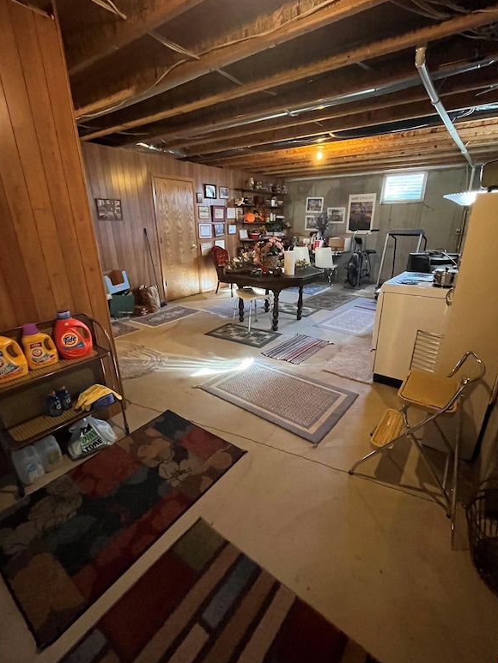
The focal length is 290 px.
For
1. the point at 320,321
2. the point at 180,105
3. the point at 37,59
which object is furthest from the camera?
the point at 320,321

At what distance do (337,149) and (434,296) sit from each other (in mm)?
3393

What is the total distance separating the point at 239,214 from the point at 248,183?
0.71m

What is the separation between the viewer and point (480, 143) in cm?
409

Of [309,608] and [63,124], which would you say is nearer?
[309,608]

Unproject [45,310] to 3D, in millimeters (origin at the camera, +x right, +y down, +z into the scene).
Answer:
(-1264, -130, 1873)

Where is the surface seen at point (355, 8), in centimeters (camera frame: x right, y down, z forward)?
(52, -157, 142)

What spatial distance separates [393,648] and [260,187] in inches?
290

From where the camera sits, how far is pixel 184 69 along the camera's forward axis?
2085 millimetres

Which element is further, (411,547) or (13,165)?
(13,165)

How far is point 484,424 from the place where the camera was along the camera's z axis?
5.66 ft

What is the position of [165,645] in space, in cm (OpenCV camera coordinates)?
(-30, 112, 105)

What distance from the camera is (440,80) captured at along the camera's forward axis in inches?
93.6

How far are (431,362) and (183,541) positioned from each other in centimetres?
223

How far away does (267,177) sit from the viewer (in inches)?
283

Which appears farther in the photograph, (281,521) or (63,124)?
(63,124)

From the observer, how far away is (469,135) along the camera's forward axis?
3768 millimetres

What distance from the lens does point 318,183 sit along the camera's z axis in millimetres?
7266

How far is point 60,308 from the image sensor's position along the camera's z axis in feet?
6.37

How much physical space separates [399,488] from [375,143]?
4.51 metres

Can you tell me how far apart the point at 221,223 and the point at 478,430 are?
18.9ft

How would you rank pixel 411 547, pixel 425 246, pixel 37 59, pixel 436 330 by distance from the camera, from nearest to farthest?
pixel 411 547
pixel 37 59
pixel 436 330
pixel 425 246

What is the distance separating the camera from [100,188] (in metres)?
4.34
